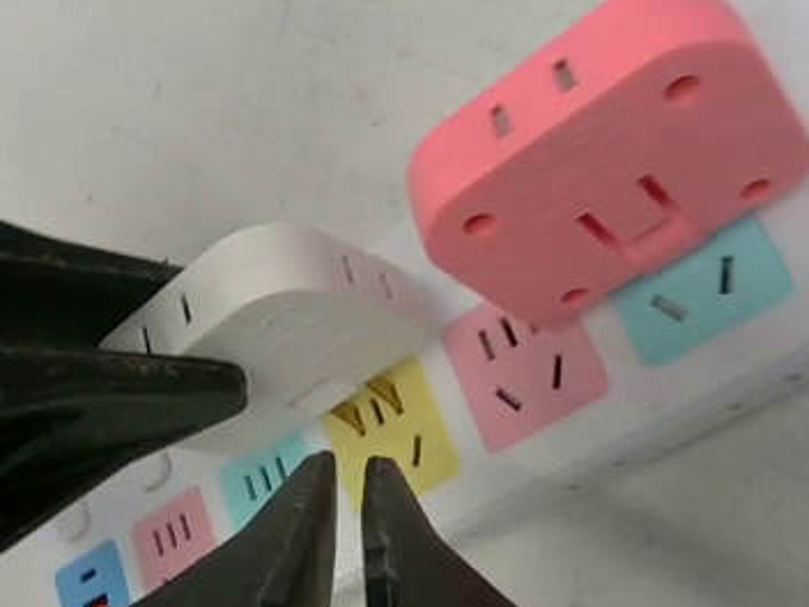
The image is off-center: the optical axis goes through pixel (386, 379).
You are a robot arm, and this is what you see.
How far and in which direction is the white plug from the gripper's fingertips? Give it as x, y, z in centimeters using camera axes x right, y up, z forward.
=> [-1.4, 3.1, 2.5]
